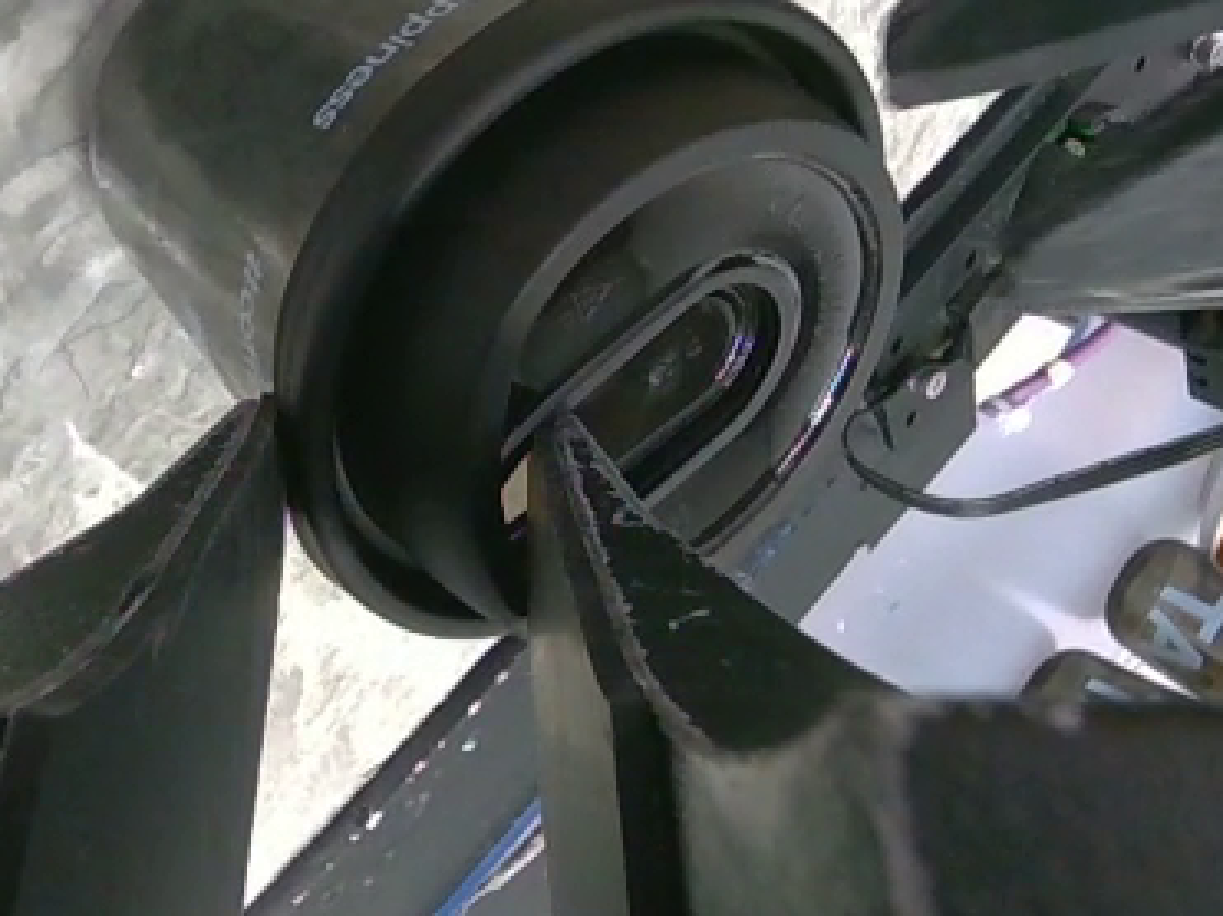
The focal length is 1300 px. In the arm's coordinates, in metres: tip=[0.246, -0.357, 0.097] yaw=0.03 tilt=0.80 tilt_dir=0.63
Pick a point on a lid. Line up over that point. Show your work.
Lid: at (562, 278)
Where the gripper would land: (178, 277)
Offset right in the image ~ 0.012 m
Offset up in the image ~ 0.022 m
Image right, in the arm's axes = (cos(yaw), sin(yaw)) = (cos(0.03), sin(0.03)) = (1.000, 0.030)
Image up, in the arm's axes = (-sin(yaw), cos(yaw)) = (-0.030, 1.000)
Move = offset right * image right + offset up * image up = 0.012 * (1.000, 0.030) + 0.022 * (-0.030, 1.000) = (0.011, 0.022) m
New position = tip + move = (0.246, -0.357) + (0.011, 0.022) = (0.257, -0.335) m
Distance to move = sqrt(0.011**2 + 0.022**2) = 0.025 m
Lined up before the move (within 0.02 m)? 0.025 >= 0.02, so no
